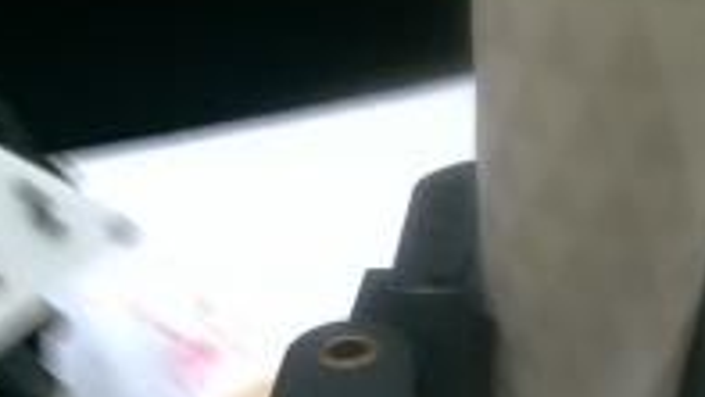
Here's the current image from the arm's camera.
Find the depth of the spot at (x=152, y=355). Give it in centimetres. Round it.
Close to 34cm.

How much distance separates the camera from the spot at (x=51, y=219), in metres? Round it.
Roughly 0.20m.

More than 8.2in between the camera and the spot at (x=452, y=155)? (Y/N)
Y

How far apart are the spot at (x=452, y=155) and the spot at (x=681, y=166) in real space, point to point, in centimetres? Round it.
Just about 44cm.

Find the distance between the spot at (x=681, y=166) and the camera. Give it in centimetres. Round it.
I'd estimate 6cm.

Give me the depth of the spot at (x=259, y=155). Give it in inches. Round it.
About 19in from the camera.

